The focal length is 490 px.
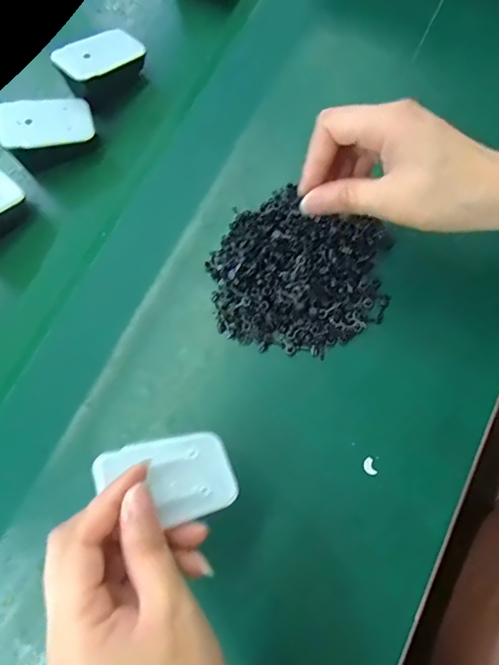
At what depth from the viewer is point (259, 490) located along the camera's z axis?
31.8cm

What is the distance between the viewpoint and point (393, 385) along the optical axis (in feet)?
1.071

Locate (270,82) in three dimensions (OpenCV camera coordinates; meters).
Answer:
(0.018, -0.210, 0.409)

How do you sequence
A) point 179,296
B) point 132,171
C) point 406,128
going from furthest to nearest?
1. point 132,171
2. point 179,296
3. point 406,128

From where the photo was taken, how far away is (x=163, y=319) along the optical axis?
0.353 m

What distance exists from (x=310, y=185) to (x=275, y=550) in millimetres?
227

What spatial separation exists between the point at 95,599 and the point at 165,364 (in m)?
0.166

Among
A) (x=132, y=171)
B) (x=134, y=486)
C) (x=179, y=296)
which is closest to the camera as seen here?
(x=134, y=486)

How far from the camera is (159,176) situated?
15.47 inches

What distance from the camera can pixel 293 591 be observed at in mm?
299

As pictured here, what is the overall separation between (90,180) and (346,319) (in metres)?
0.238

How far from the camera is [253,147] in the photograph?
15.42 inches

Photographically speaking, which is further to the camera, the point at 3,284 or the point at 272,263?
the point at 3,284

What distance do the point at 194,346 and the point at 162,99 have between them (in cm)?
22.1

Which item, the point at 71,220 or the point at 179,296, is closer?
the point at 179,296

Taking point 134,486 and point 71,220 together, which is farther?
point 71,220

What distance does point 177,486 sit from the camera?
254mm

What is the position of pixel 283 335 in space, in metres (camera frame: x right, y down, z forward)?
(0.023, 0.002, 0.337)

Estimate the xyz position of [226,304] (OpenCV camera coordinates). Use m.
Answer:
(-0.016, -0.020, 0.347)

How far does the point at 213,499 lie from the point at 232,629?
0.090 meters

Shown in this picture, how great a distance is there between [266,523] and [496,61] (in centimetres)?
39.7

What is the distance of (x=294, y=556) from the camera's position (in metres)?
0.306

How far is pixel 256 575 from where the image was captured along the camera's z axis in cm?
30.0
